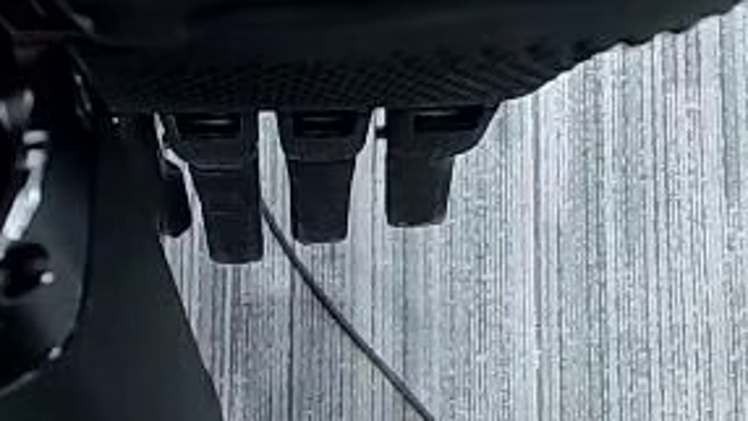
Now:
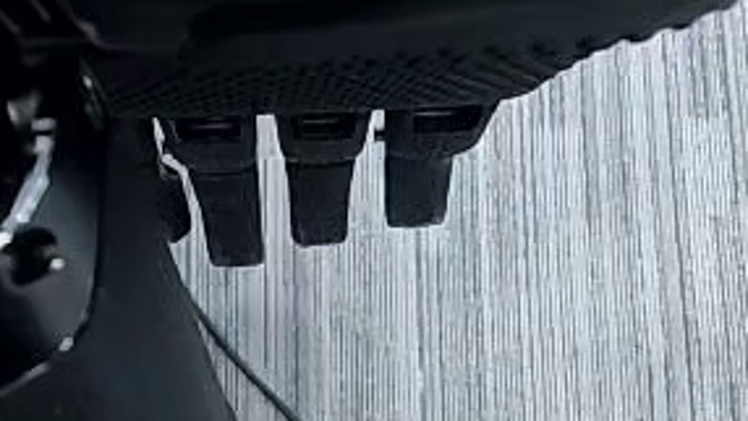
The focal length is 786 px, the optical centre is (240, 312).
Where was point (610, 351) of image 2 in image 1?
[747, 330]
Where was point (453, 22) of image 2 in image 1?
on the gripper
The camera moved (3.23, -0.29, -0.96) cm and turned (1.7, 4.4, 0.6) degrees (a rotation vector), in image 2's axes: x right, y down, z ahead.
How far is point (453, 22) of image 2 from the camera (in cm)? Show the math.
Same point in image 1: it moves with the camera, so can't triangulate
Depth by eye ≈ 5.5 cm
